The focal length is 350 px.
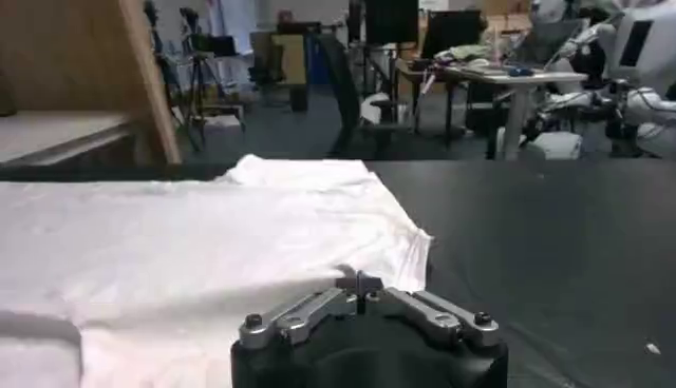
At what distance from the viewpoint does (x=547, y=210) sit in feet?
1.215

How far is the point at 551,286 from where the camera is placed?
0.260 metres

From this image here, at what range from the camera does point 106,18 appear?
4.067 ft

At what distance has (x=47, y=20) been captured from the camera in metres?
1.224

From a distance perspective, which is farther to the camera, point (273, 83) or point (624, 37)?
point (273, 83)

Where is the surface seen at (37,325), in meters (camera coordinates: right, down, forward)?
(-0.201, 0.084, 0.226)

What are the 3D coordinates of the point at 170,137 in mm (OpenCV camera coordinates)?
(-538, -193, 1085)

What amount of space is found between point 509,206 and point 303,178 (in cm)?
25.9

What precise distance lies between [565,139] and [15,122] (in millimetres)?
3008

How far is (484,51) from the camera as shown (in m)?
2.029

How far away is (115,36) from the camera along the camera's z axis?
1268 mm

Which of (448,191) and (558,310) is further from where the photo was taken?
(448,191)

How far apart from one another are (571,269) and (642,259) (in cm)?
6.6

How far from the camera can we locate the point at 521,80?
1.339 meters

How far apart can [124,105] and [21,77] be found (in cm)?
36.5

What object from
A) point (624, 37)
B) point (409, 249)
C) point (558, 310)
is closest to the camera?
point (558, 310)

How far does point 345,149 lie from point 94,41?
41.69 inches

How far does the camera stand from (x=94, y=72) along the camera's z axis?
4.288 ft

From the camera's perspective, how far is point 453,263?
0.292m

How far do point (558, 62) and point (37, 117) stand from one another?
79.37 inches

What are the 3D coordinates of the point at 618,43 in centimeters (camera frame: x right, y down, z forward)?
(118.6, -66.0, 145.1)

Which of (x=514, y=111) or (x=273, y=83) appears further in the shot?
(x=273, y=83)

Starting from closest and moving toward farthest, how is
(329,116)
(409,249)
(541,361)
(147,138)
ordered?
(541,361) < (409,249) < (147,138) < (329,116)
